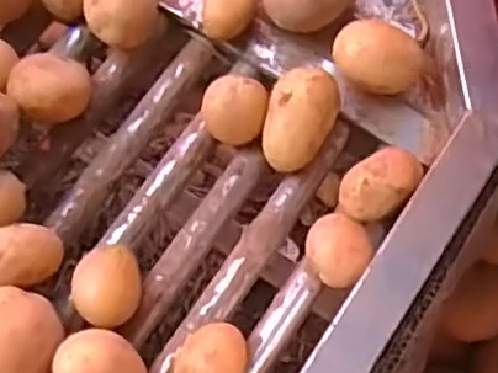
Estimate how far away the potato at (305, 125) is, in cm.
41.1
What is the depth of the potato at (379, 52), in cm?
41.9
